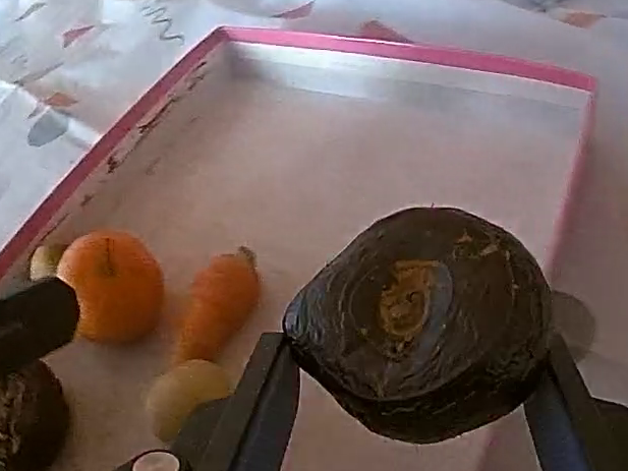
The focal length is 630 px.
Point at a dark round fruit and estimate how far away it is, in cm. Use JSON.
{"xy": [418, 336], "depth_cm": 10.5}
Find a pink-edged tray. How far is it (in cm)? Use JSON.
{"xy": [403, 71], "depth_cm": 27.2}
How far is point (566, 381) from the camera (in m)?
0.098
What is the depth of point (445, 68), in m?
0.264
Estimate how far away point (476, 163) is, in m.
0.249
